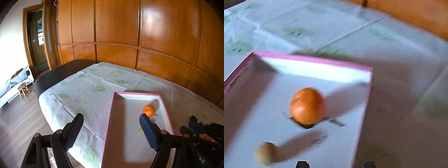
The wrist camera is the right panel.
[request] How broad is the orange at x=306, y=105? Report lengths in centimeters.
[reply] Approx. 4.3 cm
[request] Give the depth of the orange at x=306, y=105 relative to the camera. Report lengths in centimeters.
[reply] Approx. 23.8 cm
